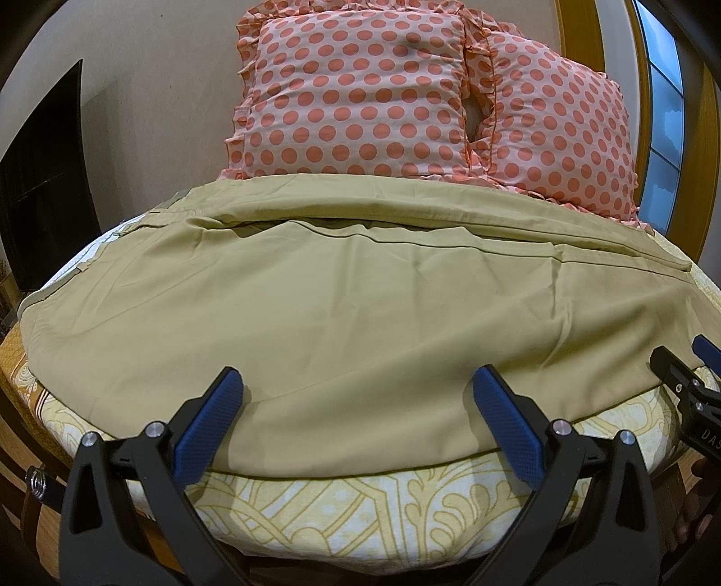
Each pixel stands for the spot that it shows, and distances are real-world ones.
The spot at pixel [350, 88] lies at a distance from the spot at pixel [484, 87] of about 11.2 in.
Between the spot at pixel [247, 449] and the spot at pixel [567, 417], the distance is 5.3 in.
In the comparison between the spot at pixel [247, 449] and the spot at pixel [225, 129], the closer to the camera is the spot at pixel [247, 449].
The vector from the spot at pixel [225, 129] to the spot at pixel [329, 252] has a length of 21.5 in.
Of the spot at pixel [329, 252] and the spot at pixel [484, 87], the one nearer the lens is the spot at pixel [329, 252].
From where the picture was taken, the spot at pixel [350, 88] is about 14.6 in away.
